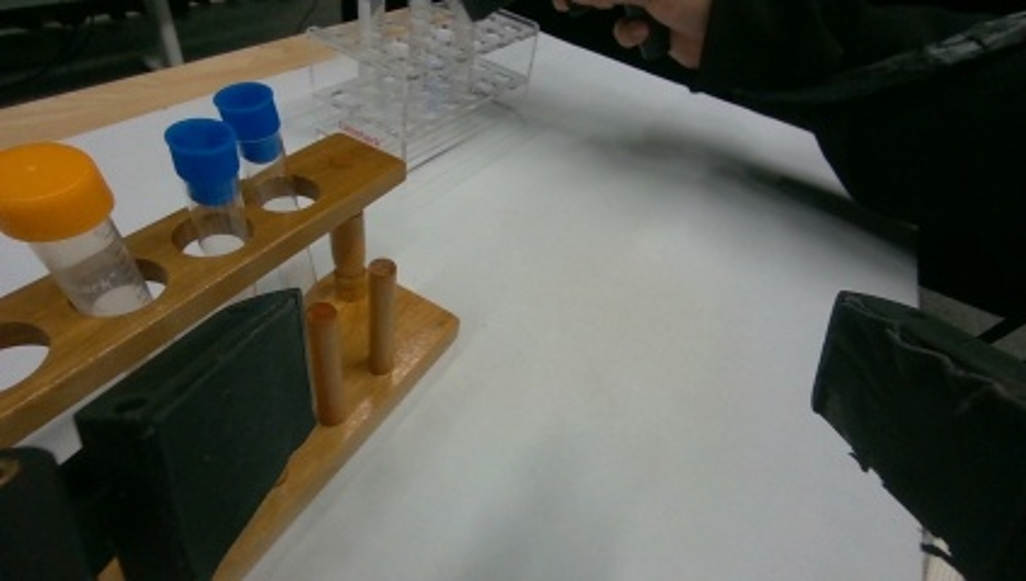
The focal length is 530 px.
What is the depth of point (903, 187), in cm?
35.2
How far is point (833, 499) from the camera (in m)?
0.227
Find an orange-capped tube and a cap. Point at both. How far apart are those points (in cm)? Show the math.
Orange-capped tube: pixel (54, 192), depth: about 10.7 cm
Cap: pixel (202, 139), depth: about 13.7 cm
Difference across the image: about 2.3 cm
Depth difference = 13.7 - 10.7 = 3.0 cm
Straight-line distance = sqrt(difference across the image^2 + depth difference^2) = sqrt(2.3^2 + 3.0^2) = 3.8 cm
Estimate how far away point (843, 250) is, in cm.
37.4
